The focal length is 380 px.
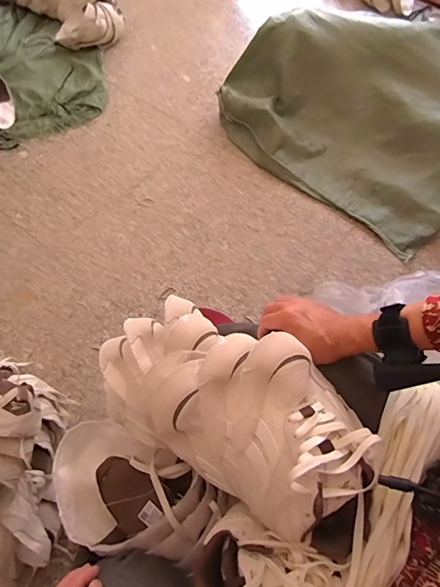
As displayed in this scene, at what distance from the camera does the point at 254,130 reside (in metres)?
1.138

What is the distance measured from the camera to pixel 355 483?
1.222 feet

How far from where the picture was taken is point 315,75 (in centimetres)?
110.8

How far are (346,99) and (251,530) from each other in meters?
1.132

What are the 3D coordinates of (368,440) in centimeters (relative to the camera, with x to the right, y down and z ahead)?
(14.5, 14.3, 37.0)

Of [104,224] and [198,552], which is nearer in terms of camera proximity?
[198,552]

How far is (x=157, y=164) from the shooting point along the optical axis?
46.30 inches

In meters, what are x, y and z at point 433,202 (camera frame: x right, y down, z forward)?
(0.565, -0.241, 1.004)

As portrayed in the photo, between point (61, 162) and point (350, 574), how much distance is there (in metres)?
1.231

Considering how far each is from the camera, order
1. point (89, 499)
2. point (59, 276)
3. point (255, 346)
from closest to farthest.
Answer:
point (255, 346) < point (89, 499) < point (59, 276)

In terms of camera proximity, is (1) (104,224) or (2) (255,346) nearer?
(2) (255,346)

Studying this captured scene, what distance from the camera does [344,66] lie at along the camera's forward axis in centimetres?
108.8

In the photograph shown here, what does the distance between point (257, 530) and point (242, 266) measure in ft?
2.328

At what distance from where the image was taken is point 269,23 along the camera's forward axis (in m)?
1.081

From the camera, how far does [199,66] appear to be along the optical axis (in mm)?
1343

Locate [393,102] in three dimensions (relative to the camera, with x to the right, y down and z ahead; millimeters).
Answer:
(481, -532, 1054)

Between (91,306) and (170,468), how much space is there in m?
0.600

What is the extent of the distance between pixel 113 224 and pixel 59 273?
204 millimetres

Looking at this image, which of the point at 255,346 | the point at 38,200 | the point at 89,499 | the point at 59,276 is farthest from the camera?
the point at 38,200

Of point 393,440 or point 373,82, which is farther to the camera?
point 373,82

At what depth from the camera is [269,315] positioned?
0.494m

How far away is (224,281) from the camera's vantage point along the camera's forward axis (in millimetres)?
1007

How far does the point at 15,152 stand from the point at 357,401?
126.0cm
